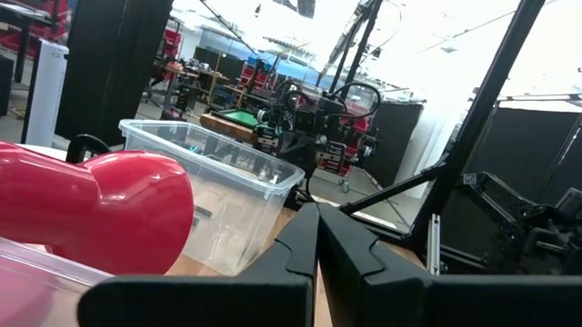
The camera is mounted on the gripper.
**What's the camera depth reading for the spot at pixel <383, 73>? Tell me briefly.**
Close to 5.25 meters.

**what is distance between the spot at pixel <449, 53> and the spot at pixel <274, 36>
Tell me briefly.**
About 3.04 meters, straight-line.

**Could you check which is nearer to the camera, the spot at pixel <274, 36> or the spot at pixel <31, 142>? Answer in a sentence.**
The spot at pixel <31, 142> sits closer.

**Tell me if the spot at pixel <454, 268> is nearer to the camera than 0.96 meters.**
yes

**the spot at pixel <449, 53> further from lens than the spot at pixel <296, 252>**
yes

